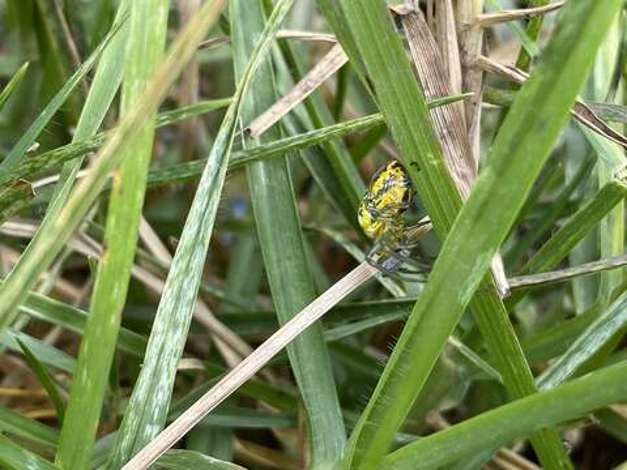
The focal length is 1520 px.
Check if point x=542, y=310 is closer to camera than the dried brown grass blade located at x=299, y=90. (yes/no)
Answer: no
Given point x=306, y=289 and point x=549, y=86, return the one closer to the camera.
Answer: point x=549, y=86
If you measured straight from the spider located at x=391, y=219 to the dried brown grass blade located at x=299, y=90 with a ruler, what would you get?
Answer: 0.7 in
